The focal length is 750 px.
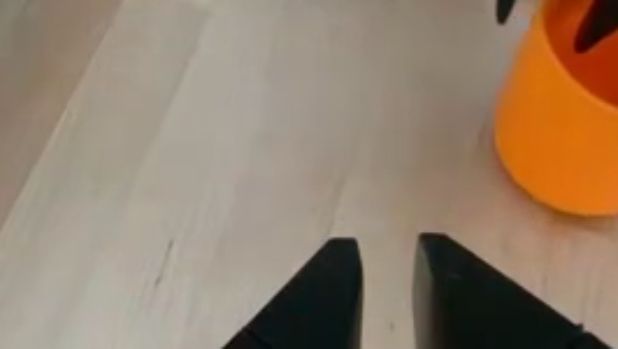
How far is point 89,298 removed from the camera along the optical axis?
1.051 ft

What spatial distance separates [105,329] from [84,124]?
0.332ft

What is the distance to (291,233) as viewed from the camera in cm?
33.9

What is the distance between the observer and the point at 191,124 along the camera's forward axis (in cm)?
36.3

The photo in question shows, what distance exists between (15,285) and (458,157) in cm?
20.9

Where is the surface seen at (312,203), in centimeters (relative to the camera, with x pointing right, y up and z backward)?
(0.2, -1.3, -34.7)

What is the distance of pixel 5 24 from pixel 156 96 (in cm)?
9.2

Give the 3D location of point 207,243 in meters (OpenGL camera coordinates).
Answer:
(-0.045, -0.030, -0.335)

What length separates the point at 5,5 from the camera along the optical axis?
1.278ft

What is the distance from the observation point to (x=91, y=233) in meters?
0.334

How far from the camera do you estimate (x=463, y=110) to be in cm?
37.5

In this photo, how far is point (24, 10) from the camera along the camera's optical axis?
0.390m

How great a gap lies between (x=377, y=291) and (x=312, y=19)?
152 millimetres

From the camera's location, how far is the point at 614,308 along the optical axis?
0.331 meters

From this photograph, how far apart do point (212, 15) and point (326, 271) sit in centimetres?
32.2

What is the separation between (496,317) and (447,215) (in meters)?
0.274

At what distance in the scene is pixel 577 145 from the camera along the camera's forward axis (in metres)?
0.296

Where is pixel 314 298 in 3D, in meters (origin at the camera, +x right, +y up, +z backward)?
(0.001, -0.014, -0.084)
